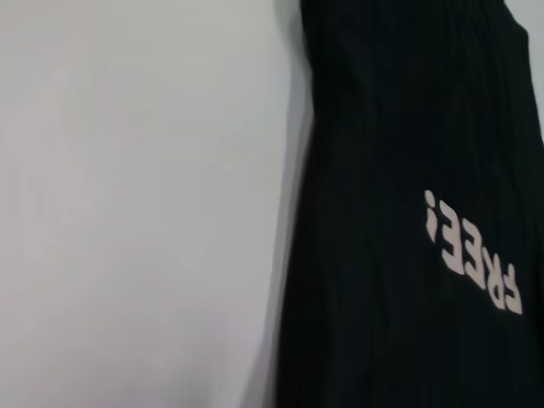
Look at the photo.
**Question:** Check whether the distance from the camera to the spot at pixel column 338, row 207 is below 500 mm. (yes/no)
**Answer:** yes

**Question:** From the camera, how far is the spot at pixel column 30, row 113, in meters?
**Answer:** ~0.167 m

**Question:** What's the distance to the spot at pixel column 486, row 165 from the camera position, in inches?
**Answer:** ~19.8 in

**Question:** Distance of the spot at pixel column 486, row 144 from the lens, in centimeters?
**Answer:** ~51.8 cm

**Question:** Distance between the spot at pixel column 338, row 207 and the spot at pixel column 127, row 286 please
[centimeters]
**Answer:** ~13.2 cm

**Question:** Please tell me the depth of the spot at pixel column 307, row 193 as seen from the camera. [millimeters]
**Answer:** ~270 mm

